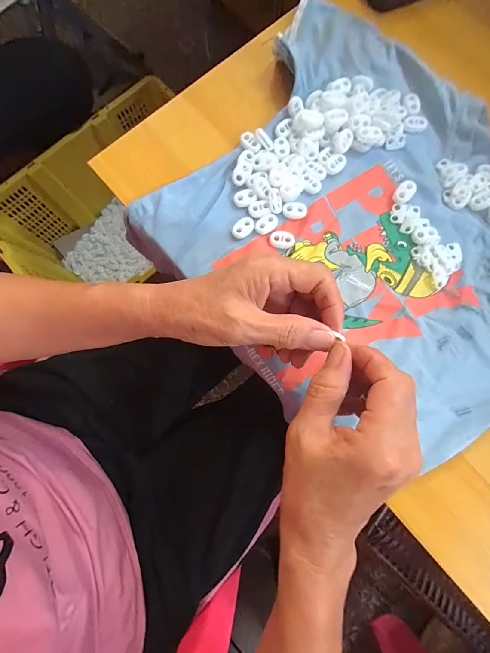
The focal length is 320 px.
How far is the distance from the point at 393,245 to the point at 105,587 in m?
0.40

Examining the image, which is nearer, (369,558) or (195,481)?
(195,481)

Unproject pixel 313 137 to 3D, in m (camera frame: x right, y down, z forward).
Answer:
(0.065, -0.179, 0.304)

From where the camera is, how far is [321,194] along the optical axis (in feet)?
1.00

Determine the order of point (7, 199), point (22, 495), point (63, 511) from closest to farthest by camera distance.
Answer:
point (22, 495)
point (63, 511)
point (7, 199)

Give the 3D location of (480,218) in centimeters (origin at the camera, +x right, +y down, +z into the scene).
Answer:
(21.6, -9.9, 29.4)

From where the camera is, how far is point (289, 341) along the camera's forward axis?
210mm

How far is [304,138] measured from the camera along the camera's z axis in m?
0.30

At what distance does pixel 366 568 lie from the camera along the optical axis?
70.9 centimetres

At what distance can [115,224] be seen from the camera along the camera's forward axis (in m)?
0.84

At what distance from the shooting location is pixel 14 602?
0.638ft

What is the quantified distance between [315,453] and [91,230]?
84.8 centimetres

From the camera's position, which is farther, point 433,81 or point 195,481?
point 195,481

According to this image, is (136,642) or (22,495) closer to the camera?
(22,495)

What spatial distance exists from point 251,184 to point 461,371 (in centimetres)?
24.9

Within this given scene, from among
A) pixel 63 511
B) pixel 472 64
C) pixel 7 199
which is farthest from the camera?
pixel 7 199

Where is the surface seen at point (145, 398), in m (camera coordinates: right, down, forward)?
(-0.127, 0.091, 0.408)

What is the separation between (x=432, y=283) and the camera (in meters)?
0.28

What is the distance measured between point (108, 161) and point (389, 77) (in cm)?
29.3

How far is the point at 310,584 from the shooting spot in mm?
190

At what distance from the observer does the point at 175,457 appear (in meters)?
0.40

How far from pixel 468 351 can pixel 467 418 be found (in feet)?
0.18

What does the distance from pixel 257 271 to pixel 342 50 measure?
0.29m
